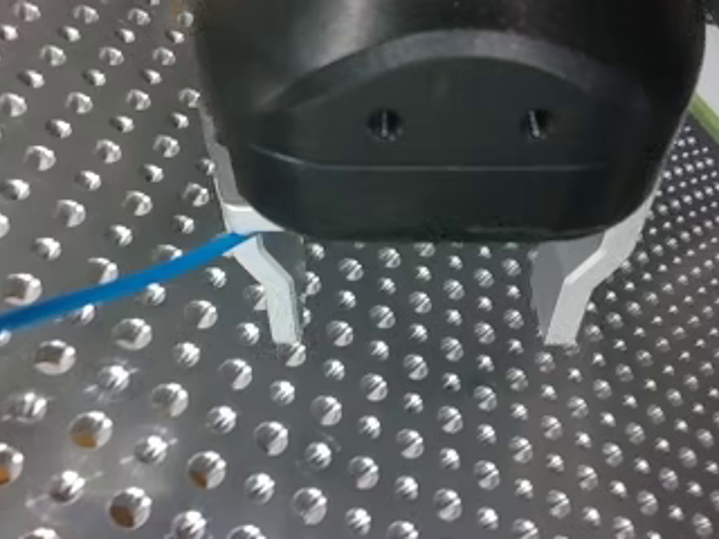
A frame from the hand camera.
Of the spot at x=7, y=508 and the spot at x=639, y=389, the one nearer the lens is the spot at x=7, y=508.
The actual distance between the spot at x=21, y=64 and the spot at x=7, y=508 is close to 0.135 m.
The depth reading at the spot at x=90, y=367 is 0.166 m.
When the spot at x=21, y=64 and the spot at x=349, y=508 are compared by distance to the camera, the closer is the spot at x=349, y=508.
